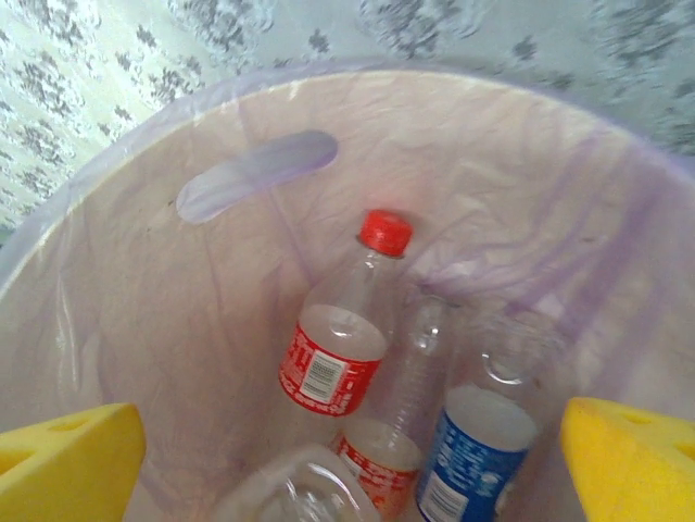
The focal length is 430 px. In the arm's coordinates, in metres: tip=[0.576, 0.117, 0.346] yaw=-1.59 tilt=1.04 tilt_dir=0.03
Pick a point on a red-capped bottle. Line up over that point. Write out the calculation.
Red-capped bottle: pixel (331, 359)
Where the gripper would land: (383, 506)
Offset right in the image ≈ -0.024 m
Offset up in the image ≈ 0.075 m
Image right, in the arm's axes = (cos(yaw), sin(yaw)) = (cos(-1.59), sin(-1.59)) = (-0.019, -1.000)
Image up, in the arm's axes = (-sin(yaw), cos(yaw)) = (1.000, -0.019)
Move = offset right × image right + offset up × image up = -0.024 × (-0.019, -1.000) + 0.075 × (1.000, -0.019) = (0.075, 0.023) m
New position = tip + move = (0.576, 0.117) + (0.075, 0.023) = (0.651, 0.140) m
Length of the move = √(0.075² + 0.023²) = 0.078 m
Already lined up (within 0.02 m)? 0.078 ≥ 0.02, so no
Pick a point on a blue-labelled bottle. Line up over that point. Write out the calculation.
Blue-labelled bottle: pixel (472, 457)
Where the gripper would land: (383, 506)
Offset right in the image ≈ 0.055 m
Offset up in the image ≈ 0.019 m
Image right, in the arm's axes = (cos(yaw), sin(yaw)) = (cos(-1.59), sin(-1.59)) = (-0.019, -1.000)
Image up, in the arm's axes = (-sin(yaw), cos(yaw)) = (1.000, -0.019)
Move = offset right × image right + offset up × image up = 0.055 × (-0.019, -1.000) + 0.019 × (1.000, -0.019) = (0.018, -0.055) m
New position = tip + move = (0.576, 0.117) + (0.018, -0.055) = (0.594, 0.062) m
Length of the move = √(0.018² + (-0.055)²) = 0.058 m
Already lined up (within 0.02 m)? 0.058 ≥ 0.02, so no
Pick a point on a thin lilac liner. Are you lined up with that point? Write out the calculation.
Thin lilac liner: pixel (250, 179)
Where the gripper would land: (383, 506)
Offset right in the image ≈ -0.056 m
Offset up in the image ≈ 0.136 m
Image right, in the arm's axes = (cos(yaw), sin(yaw)) = (cos(-1.59), sin(-1.59)) = (-0.019, -1.000)
Image up, in the arm's axes = (-sin(yaw), cos(yaw)) = (1.000, -0.019)
Move = offset right × image right + offset up × image up = -0.056 × (-0.019, -1.000) + 0.136 × (1.000, -0.019) = (0.137, 0.053) m
New position = tip + move = (0.576, 0.117) + (0.137, 0.053) = (0.713, 0.170) m
Length of the move = √(0.137² + 0.053²) = 0.147 m
Lined up (within 0.02 m)? 0.147 ≥ 0.02, so no
